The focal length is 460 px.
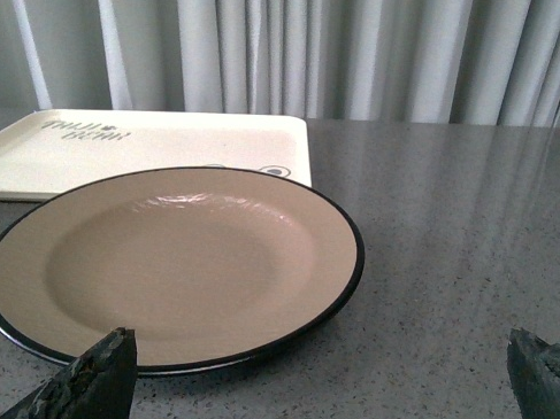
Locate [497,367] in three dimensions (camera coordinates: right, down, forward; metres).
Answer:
(0.127, 0.093, 0.262)

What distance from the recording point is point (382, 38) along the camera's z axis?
664 mm

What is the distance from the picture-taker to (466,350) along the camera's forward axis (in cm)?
27.4

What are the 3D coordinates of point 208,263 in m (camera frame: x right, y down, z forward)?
(-0.050, 0.038, 0.319)

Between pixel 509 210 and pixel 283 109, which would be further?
pixel 283 109

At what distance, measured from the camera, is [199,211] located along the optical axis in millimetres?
367

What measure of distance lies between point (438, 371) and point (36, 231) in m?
0.265

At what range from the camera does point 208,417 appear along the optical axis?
22.5 cm

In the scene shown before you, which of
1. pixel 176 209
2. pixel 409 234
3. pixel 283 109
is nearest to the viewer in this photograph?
pixel 176 209

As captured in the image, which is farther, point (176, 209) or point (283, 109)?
point (283, 109)

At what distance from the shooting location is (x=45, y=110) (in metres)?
0.673

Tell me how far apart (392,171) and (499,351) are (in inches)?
11.57

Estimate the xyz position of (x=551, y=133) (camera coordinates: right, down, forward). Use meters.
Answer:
(0.402, -0.112, 0.686)

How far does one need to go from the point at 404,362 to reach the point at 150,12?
1.992ft

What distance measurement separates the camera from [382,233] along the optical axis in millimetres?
402

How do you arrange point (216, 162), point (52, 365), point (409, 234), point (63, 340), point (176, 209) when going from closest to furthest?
1. point (63, 340)
2. point (52, 365)
3. point (176, 209)
4. point (409, 234)
5. point (216, 162)

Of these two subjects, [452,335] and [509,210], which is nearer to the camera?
[452,335]

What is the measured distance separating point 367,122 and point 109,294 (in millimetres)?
530

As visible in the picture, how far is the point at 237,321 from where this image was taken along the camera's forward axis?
0.265 metres

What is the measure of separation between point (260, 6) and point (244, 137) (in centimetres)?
17.9

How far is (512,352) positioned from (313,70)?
0.633m

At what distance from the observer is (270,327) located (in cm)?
22.6

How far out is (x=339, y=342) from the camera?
0.277 m
